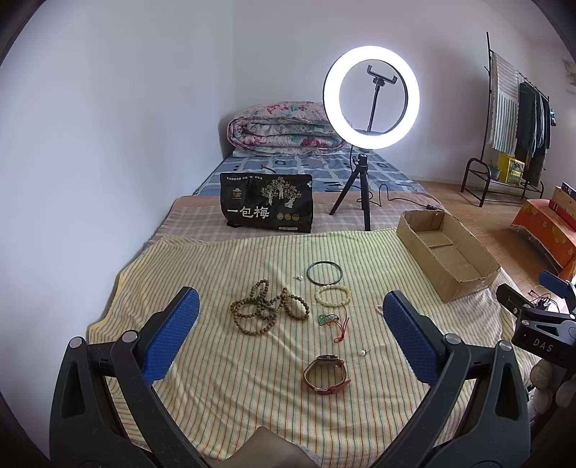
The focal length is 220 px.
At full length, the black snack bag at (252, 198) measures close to 0.237 m.
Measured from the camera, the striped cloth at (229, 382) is 0.245 m away.
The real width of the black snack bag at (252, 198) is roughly 0.139 m.
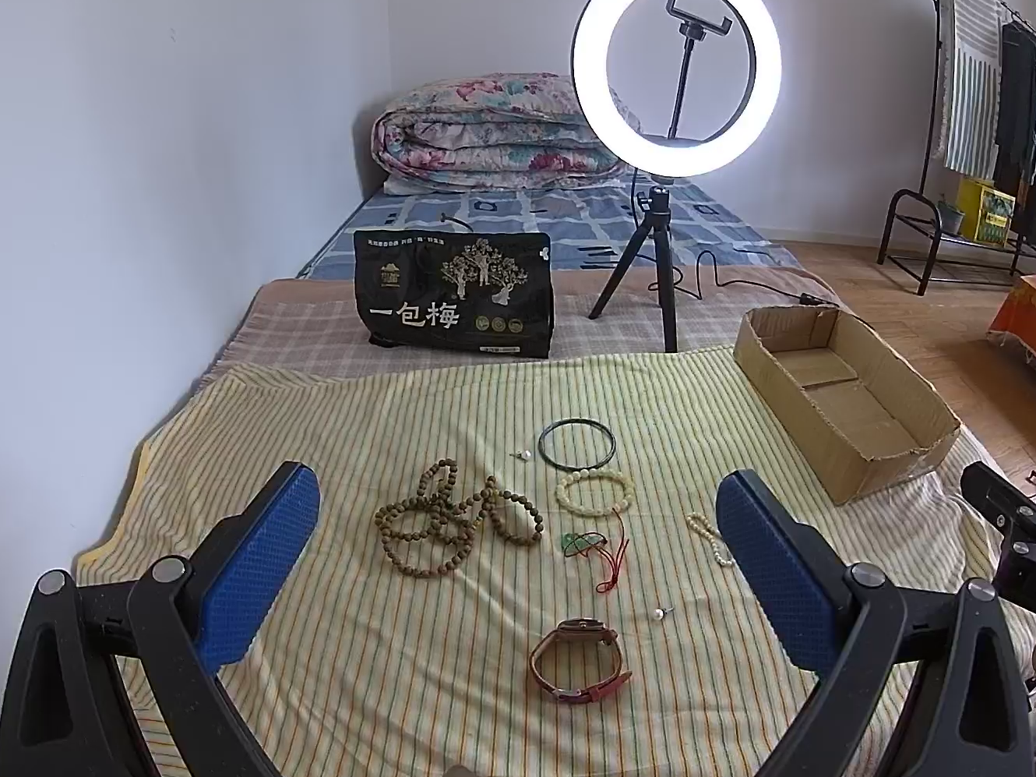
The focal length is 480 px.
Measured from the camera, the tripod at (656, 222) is 0.547 m away.
